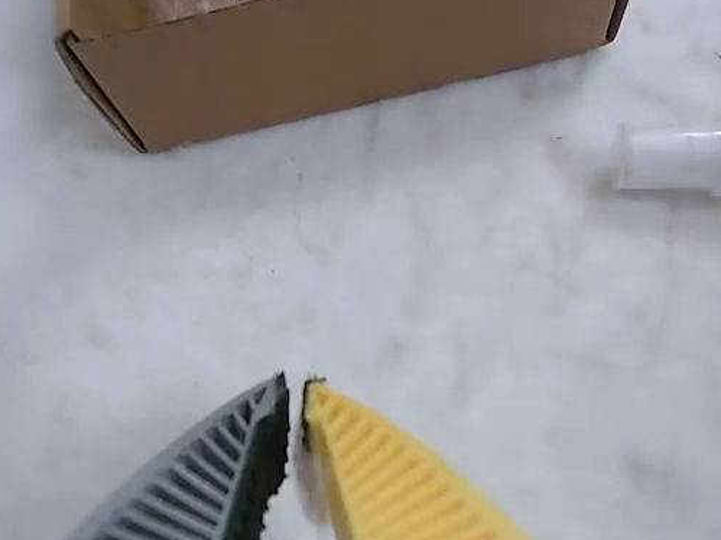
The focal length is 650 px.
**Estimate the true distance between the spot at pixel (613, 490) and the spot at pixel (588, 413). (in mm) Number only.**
18

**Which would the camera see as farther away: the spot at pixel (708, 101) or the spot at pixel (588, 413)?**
spot at pixel (708, 101)

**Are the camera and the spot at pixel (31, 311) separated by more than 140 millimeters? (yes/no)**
yes

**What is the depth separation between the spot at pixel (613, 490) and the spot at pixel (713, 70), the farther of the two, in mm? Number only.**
45

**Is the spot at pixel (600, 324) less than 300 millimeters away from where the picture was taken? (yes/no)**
yes

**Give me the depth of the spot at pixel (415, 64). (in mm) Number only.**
200

